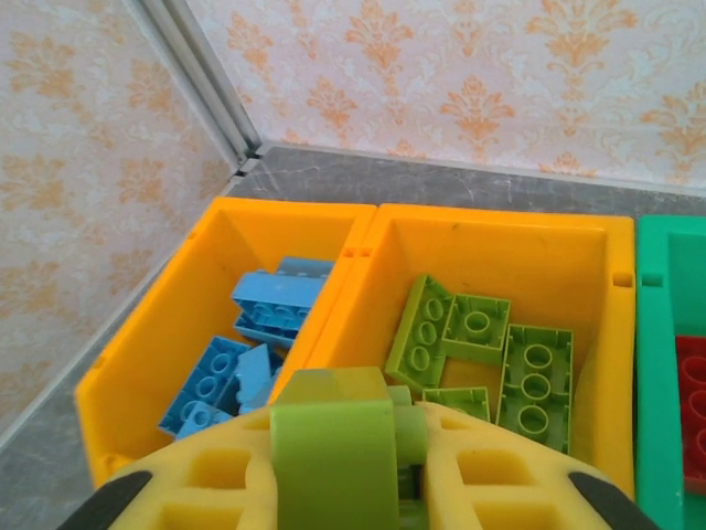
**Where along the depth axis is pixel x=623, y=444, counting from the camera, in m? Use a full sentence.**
The distance between the lens and pixel x=623, y=444 is 0.133 m.

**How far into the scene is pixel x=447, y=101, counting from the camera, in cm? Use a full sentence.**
The distance between the lens and pixel x=447, y=101 is 34.2 cm.

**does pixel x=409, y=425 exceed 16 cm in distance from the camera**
No.

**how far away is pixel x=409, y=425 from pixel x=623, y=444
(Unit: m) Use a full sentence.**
From pixel x=623, y=444 to pixel x=409, y=425 it is 0.100 m.

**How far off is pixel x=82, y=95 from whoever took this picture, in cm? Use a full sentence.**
From where the picture was taken, pixel x=82, y=95 is about 37.8 cm away.

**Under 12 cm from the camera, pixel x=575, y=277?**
No.

